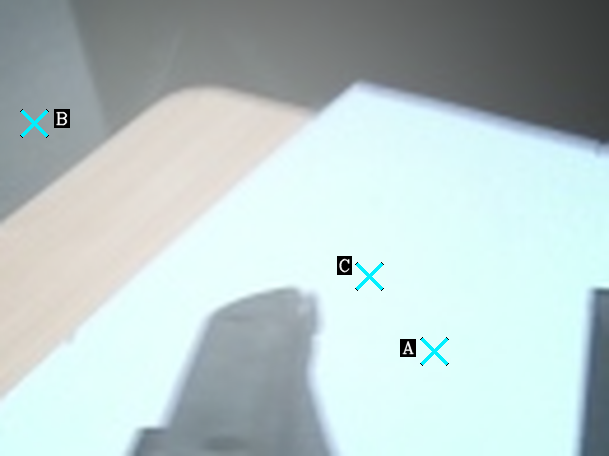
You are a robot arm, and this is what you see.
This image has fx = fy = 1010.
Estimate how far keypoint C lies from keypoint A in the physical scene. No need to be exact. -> 46 mm
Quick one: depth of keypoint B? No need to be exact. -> 1865 mm
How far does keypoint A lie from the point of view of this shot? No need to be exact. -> 337 mm
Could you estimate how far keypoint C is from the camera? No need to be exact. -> 371 mm
